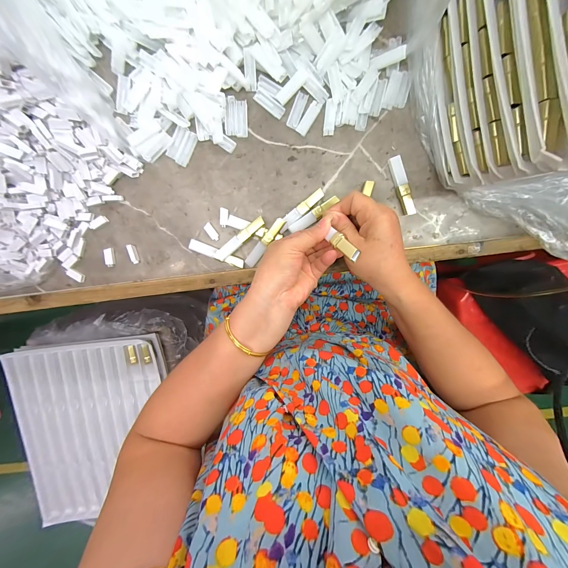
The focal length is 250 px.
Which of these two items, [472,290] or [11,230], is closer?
[11,230]

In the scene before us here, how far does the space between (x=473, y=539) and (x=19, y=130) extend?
52.9cm

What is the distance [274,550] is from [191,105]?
41.0 cm

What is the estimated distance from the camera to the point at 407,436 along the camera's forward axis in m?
0.185

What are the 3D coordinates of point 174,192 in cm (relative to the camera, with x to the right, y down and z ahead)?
(-14.5, -12.1, 33.5)

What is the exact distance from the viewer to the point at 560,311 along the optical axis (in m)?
0.479

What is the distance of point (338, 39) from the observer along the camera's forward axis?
288mm

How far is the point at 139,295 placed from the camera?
1.090 ft

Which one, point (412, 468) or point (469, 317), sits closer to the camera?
point (412, 468)

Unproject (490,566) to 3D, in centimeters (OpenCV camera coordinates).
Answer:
(11.2, 15.4, 13.8)

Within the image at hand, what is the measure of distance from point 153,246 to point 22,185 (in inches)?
6.03

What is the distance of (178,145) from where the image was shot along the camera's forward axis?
322 mm

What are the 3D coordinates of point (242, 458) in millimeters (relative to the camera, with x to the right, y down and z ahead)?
(-31, 130, 188)

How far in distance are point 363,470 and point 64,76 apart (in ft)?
1.470

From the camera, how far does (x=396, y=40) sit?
30.3 centimetres

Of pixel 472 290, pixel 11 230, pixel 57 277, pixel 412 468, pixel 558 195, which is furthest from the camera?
pixel 472 290

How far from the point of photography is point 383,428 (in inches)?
7.77

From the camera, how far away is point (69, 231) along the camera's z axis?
33.3 cm

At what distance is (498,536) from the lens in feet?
0.466

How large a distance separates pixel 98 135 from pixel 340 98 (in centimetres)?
29.2

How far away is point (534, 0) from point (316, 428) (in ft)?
1.166

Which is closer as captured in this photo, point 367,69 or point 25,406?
point 367,69

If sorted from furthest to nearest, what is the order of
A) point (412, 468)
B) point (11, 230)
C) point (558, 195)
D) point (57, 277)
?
point (57, 277)
point (11, 230)
point (558, 195)
point (412, 468)
